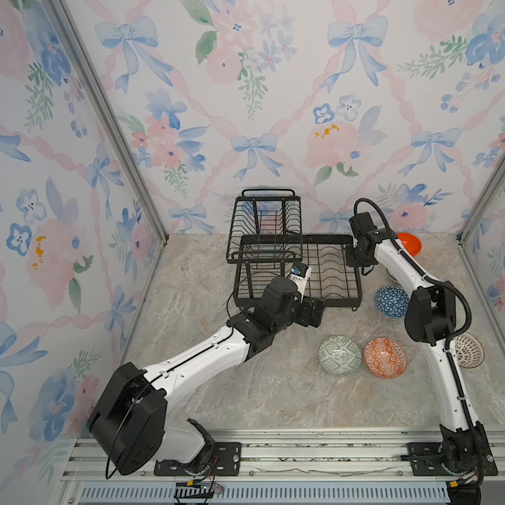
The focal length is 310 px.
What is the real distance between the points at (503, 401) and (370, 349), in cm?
36.8
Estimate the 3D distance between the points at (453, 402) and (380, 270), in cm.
53.5
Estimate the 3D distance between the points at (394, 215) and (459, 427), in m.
0.750
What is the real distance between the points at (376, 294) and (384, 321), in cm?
8.9
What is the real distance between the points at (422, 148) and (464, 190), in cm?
25.0
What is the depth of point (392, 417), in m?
0.818
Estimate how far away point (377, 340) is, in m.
0.899
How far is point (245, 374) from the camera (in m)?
0.892
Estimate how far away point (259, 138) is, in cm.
96.6
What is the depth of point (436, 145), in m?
0.973
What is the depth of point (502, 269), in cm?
103.5
